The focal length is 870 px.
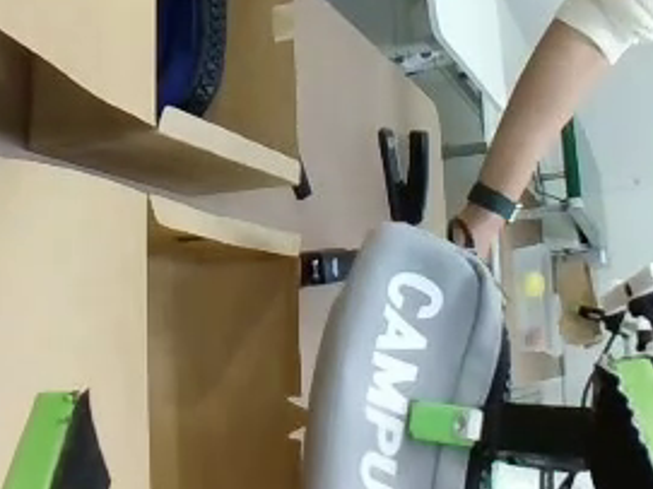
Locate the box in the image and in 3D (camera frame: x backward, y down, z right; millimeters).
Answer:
(220,379), at (-604, 95, -73)

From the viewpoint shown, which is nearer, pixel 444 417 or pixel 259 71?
pixel 444 417

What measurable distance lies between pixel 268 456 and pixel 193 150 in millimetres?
226

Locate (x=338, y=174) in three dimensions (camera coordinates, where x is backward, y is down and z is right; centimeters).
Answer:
(-89.8, -7.2, 1.3)

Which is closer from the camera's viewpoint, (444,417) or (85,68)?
(85,68)

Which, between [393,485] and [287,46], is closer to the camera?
[393,485]

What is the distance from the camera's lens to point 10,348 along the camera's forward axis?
335 millimetres

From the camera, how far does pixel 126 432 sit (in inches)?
15.48

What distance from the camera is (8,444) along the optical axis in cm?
32.5

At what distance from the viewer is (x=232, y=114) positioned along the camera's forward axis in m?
0.615

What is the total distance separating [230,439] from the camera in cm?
59.9

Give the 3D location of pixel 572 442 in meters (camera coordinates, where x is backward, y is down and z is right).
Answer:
(-0.441, 0.105, 0.129)

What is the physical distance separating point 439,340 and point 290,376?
13.8 cm

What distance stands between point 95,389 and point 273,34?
32.3 cm

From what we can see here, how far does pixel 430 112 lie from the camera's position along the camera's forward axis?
4.141 ft

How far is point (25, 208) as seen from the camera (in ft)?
1.151

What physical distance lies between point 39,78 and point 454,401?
298mm

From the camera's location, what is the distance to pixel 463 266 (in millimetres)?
511
